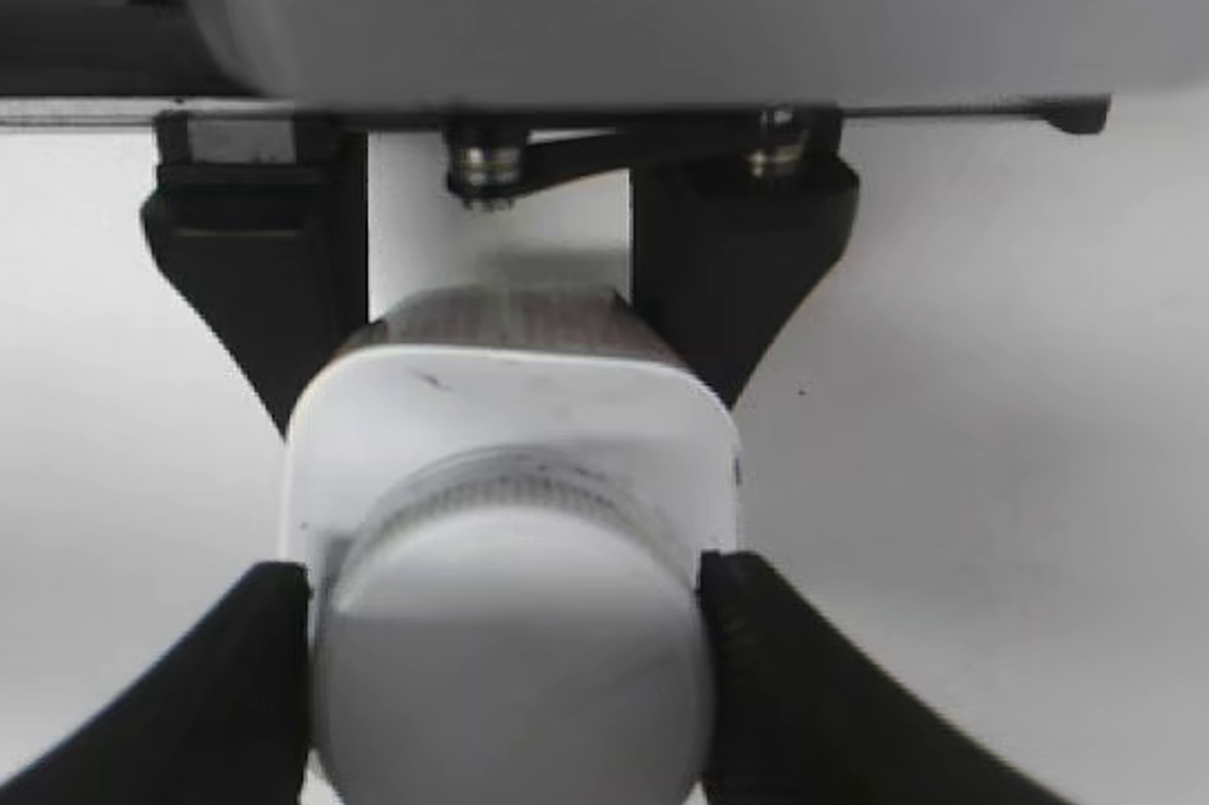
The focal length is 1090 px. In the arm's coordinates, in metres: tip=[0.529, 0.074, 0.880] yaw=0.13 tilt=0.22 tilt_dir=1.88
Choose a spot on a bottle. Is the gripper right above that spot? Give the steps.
Bottle: at (509, 413)
Going straight down, the gripper lands at: (503, 639)
Offset right in the picture ≈ 0.001 m
Offset up in the picture ≈ 0.022 m
Picture right, in the arm's axes = (cos(yaw), sin(yaw)) = (cos(0.13), sin(0.13)) = (0.992, 0.130)
Picture up, in the arm's axes = (-sin(yaw), cos(yaw)) = (-0.130, 0.992)
Move = offset right × picture right + offset up × picture up = 0.001 × (0.992, 0.130) + 0.022 × (-0.130, 0.992) = (-0.002, 0.022) m
Target = tip + move = (0.529, 0.074) + (-0.002, 0.022) = (0.527, 0.096) m
Distance to move = √((-0.002)² + 0.022²) = 0.022 m
Lined up (within 0.02 m)? 0.022 ≥ 0.02, so no
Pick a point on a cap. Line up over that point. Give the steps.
Cap: at (509, 676)
Going straight down, the gripper lands at: (503, 639)
Offset right in the picture ≈ 0.002 m
Offset up in the picture ≈ 0.004 m
Picture right, in the arm's axes = (cos(yaw), sin(yaw)) = (cos(0.13), sin(0.13)) = (0.992, 0.130)
Picture up, in the arm's axes = (-sin(yaw), cos(yaw)) = (-0.130, 0.992)
Move = offset right × picture right + offset up × picture up = 0.002 × (0.992, 0.130) + 0.004 × (-0.130, 0.992) = (0.001, 0.004) m
Target = tip + move = (0.529, 0.074) + (0.001, 0.004) = (0.530, 0.078) m
Distance to move = √(0.001² + 0.004²) = 0.004 m
Already lined up (within 0.02 m)? 0.004 < 0.02, so yes
